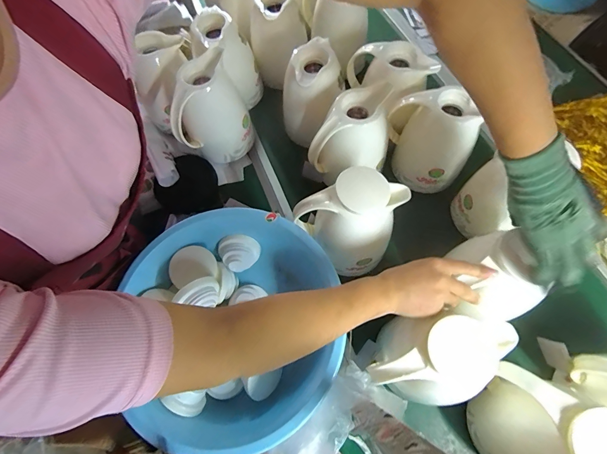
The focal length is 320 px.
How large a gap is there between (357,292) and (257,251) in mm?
284

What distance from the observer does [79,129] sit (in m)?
0.23

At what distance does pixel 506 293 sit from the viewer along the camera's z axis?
0.46 meters

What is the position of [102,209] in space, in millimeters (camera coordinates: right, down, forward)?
(-168, -15, 267)

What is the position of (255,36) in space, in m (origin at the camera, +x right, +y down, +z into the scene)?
(-0.113, -0.453, 0.759)

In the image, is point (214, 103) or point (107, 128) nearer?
point (107, 128)

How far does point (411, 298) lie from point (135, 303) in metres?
0.32

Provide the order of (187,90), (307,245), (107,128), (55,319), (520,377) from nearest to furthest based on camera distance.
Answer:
(55,319) → (107,128) → (520,377) → (307,245) → (187,90)

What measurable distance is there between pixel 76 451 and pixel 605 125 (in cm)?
128.4

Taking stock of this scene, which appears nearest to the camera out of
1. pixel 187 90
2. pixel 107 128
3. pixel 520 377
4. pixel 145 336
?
pixel 145 336

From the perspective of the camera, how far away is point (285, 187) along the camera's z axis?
0.74 m

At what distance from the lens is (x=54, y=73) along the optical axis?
0.21m

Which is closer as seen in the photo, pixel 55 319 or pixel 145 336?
pixel 55 319

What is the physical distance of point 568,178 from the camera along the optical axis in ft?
1.14

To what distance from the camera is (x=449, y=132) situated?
562 mm

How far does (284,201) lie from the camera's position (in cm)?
72.8

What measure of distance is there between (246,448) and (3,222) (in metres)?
0.39

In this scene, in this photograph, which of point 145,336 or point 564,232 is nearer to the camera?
point 145,336

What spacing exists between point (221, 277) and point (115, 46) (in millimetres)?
421

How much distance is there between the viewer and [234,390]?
1.828 ft

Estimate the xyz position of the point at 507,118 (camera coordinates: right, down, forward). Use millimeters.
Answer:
(195, -104, 306)

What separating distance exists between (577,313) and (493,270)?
0.35 metres

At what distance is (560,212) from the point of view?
361 mm
